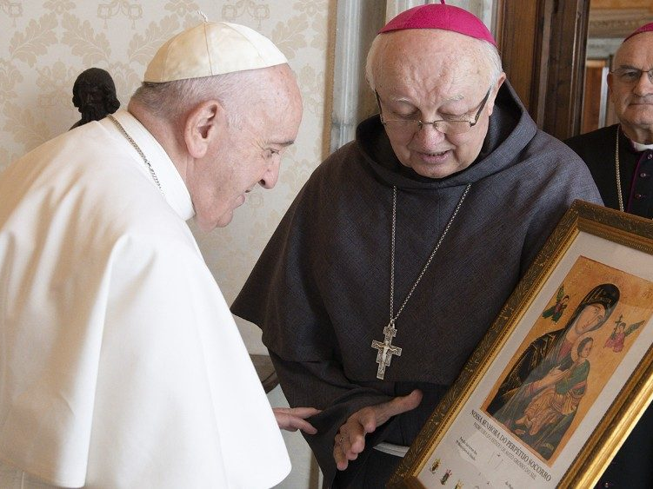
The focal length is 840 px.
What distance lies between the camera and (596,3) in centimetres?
420

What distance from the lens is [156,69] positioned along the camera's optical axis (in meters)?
1.85

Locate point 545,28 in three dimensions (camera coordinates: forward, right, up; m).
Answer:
(3.51, 0.91, 0.90)

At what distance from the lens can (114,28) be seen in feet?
11.5

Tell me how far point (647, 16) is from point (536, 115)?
50.9 inches

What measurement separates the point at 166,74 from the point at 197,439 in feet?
2.62

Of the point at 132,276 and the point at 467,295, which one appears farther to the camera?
the point at 467,295

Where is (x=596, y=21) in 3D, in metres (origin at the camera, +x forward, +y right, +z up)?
(4.13, 1.32, 1.09)

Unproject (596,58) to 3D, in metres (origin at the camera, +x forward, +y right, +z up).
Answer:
(3.93, 1.26, 0.86)

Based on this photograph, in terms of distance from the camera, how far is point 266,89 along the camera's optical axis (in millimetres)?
1819

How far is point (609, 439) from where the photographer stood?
4.78ft

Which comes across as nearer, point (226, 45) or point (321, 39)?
point (226, 45)

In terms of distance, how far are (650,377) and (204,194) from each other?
980 mm

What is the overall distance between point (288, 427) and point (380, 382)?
0.97 ft

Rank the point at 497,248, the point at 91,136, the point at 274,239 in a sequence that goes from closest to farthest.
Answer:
the point at 91,136 → the point at 497,248 → the point at 274,239

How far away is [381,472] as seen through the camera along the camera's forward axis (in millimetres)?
2254

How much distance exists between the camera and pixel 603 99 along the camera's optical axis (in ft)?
13.4

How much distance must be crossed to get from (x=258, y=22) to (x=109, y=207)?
209cm

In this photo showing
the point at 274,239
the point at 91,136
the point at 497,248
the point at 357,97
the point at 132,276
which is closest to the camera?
the point at 132,276

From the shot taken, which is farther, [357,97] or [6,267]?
[357,97]

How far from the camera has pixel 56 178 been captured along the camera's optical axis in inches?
63.2

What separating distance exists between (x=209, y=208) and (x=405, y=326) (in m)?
0.62

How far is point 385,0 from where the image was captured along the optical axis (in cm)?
332
